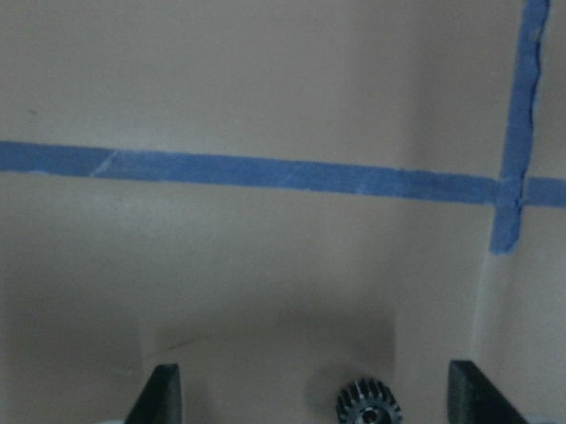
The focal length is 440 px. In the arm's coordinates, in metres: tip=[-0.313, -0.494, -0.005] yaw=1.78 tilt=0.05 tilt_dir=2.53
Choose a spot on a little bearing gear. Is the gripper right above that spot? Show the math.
Little bearing gear: pixel (367, 409)
Spot straight below the gripper: (311, 372)
Error right in the picture ≈ 0.019 m
Error up in the picture ≈ -0.009 m
Picture right, in the arm's axes = (cos(yaw), sin(yaw)) = (cos(1.78), sin(1.78)) = (-0.208, 0.978)
Picture up, in the arm's axes = (-sin(yaw), cos(yaw)) = (-0.978, -0.208)
Move = error right × picture right + error up × picture up = 0.019 × (-0.208, 0.978) + (-0.009) × (-0.978, -0.208) = (0.005, 0.020) m
Goal = tip + move = (-0.313, -0.494) + (0.005, 0.020) = (-0.308, -0.474) m
Length of the move = √(0.005² + 0.020²) = 0.021 m
Lined up (within 0.02 m)? 0.021 ≥ 0.02, so no
